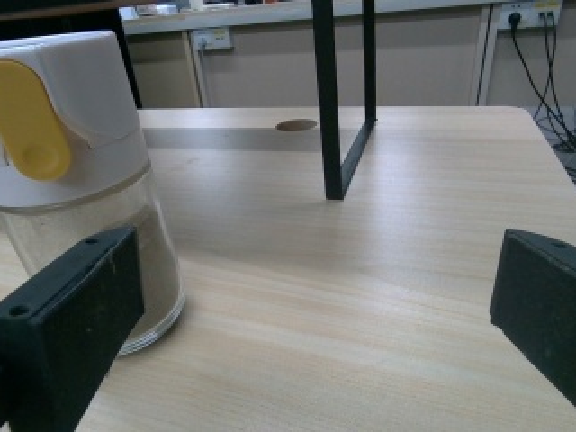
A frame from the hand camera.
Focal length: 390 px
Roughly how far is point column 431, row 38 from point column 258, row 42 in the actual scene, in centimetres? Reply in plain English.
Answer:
A straight line from point column 431, row 38 to point column 258, row 42 would be 67 centimetres long.
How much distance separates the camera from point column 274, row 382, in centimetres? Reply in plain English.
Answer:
In camera coordinates, point column 274, row 382 has a depth of 19 centimetres.
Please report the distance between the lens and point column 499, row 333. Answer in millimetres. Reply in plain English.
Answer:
Point column 499, row 333 lies at roughly 205 millimetres from the camera.
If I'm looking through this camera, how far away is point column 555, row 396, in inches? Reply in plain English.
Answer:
Point column 555, row 396 is at a depth of 7 inches.
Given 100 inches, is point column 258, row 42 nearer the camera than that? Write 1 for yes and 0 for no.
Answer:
1
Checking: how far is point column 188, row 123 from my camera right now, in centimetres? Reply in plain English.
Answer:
The camera sees point column 188, row 123 at a depth of 61 centimetres.
